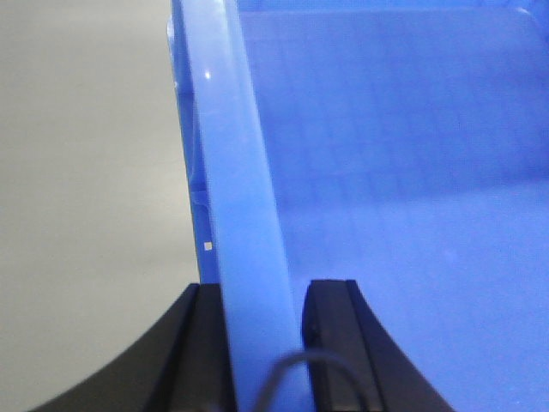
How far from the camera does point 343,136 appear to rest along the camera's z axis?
0.998ft

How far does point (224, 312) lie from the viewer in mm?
95

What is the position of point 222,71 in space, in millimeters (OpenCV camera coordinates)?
(-11, -32, 120)

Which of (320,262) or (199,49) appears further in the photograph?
(320,262)

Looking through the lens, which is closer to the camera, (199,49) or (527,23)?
(199,49)

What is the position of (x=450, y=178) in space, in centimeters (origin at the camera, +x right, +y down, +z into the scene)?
(13.1, -0.5, 29.9)

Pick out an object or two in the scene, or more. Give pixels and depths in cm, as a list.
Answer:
- blue bin (236, 172): 10.6 cm

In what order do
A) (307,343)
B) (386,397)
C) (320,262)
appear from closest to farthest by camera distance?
(386,397) < (307,343) < (320,262)

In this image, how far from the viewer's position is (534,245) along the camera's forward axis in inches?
12.16

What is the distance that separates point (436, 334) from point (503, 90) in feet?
0.682

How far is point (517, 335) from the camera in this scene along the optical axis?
0.276 m

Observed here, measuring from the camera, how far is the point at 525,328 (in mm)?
281

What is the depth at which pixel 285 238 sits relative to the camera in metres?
0.295

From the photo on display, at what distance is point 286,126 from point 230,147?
20.0 centimetres

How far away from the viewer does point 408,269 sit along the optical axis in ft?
0.871

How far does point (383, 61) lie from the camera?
13.11 inches

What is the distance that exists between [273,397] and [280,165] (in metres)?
0.211

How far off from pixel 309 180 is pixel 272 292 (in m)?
0.199
